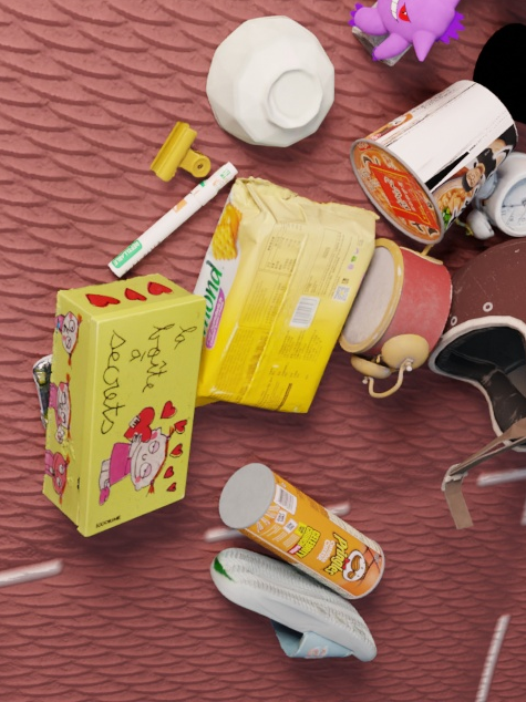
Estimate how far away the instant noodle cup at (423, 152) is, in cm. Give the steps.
Edges: (483, 84), (380, 215)
Physical size across the view ≈ 15.9 cm
Apparent size = √((483 − 380)² + (215 − 84)²) = 167 px
Focal length ≈ 1020 px
Distance from the camera = focal length × physical size / apparent size = 1020 × 15.9 / 167 = 97.1 cm
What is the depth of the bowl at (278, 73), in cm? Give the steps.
Edges: (269, 16), (269, 146)
Physical size across the view ≈ 11.5 cm
Apparent size = 146 − 16 = 130 px
Distance from the camera = focal length × physical size / apparent size = 1020 × 11.5 / 130 = 90.2 cm
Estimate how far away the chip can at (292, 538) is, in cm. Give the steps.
Edges: (226, 482), (381, 577)
Physical size across the view ≈ 20.6 cm
Apparent size = √((381 − 226)² + (577 − 482)²) = 182 px
Distance from the camera = focal length × physical size / apparent size = 1020 × 20.6 / 182 = 115.5 cm
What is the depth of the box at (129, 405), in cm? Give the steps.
Edges: (123, 279), (93, 535)
Physical size across the view ≈ 23.9 cm
Apparent size = √((123 − 93)² + (535 − 279)²) = 258 px
Distance from the camera = focal length × physical size / apparent size = 1020 × 23.9 / 258 = 94.5 cm
